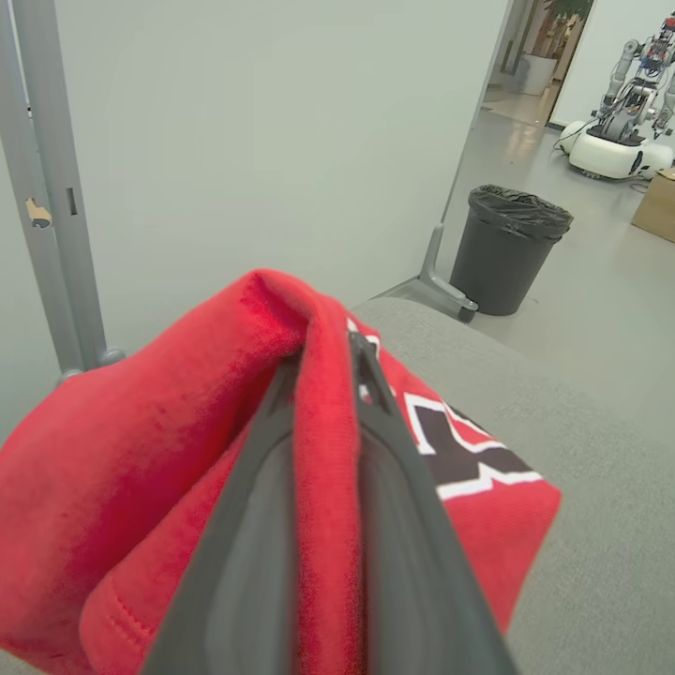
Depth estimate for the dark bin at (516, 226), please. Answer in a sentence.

From the look of it, the dark bin at (516, 226) is 124 centimetres from the camera.

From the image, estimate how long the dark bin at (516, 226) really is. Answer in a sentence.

The object referred to as the dark bin at (516, 226) is roughly 35 centimetres long.

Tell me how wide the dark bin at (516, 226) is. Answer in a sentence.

The physical width of the dark bin at (516, 226) comes out to 24 centimetres.

